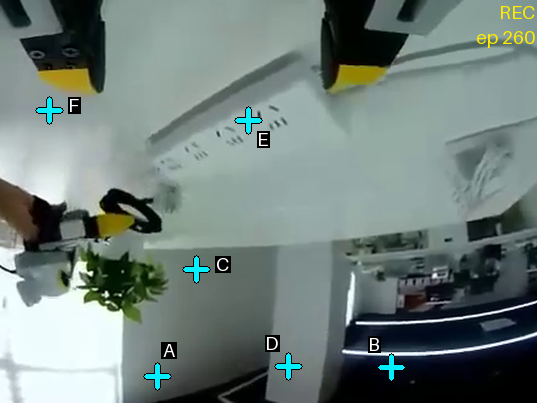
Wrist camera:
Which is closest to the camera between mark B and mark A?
mark A
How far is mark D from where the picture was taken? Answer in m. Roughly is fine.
2.8 m
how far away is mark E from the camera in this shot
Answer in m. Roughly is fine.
0.2 m
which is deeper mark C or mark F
mark C
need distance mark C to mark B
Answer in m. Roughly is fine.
3.7 m
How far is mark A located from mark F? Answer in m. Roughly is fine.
2.9 m
